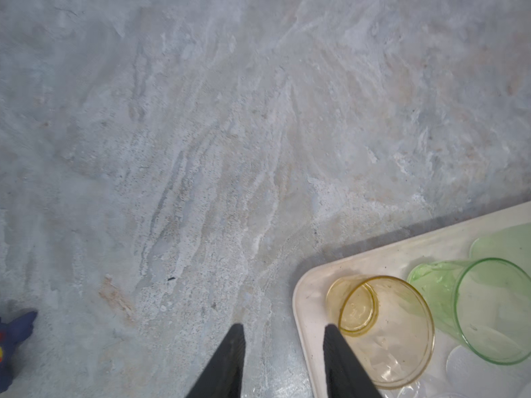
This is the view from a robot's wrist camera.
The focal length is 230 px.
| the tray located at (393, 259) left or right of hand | Right. |
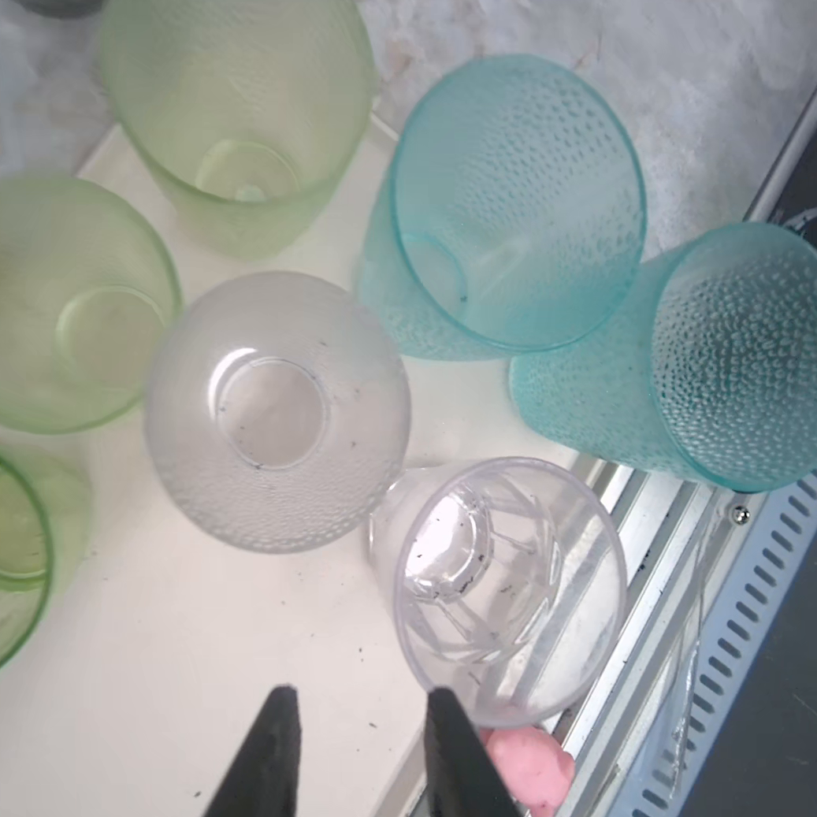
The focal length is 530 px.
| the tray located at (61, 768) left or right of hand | Left. |
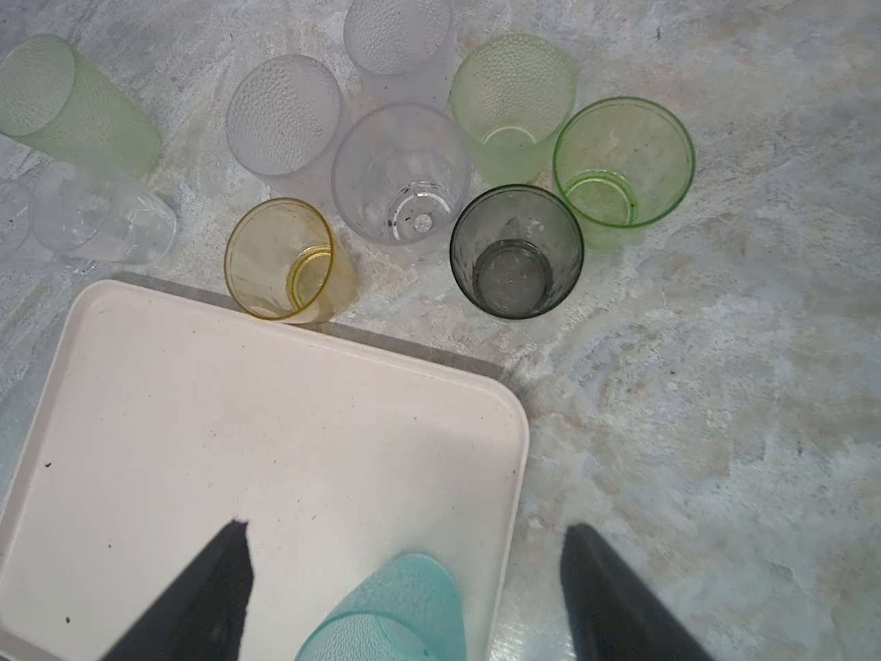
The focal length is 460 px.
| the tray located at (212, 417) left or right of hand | Left. |
